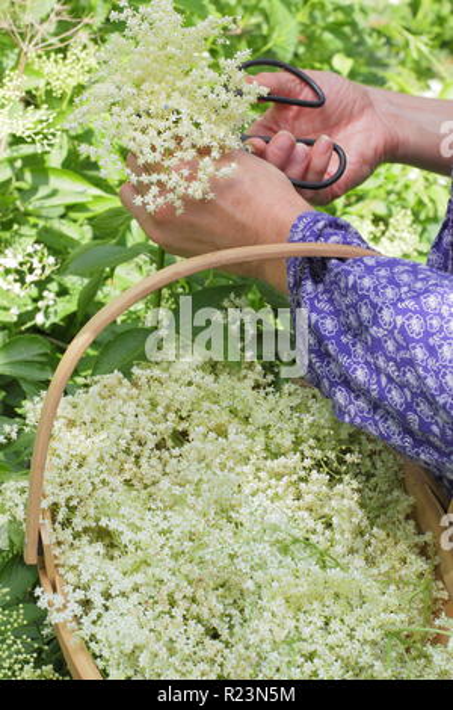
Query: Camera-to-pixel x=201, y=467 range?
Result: Estimated at 830 mm.
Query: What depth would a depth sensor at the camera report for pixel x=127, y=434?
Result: Roughly 838 mm from the viewpoint.
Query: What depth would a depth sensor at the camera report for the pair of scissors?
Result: 936 mm, roughly.
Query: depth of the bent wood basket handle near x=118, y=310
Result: Depth: 758 mm.
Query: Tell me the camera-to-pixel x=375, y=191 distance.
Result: 1320 mm from the camera.
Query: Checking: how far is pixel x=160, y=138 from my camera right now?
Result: 801 mm.
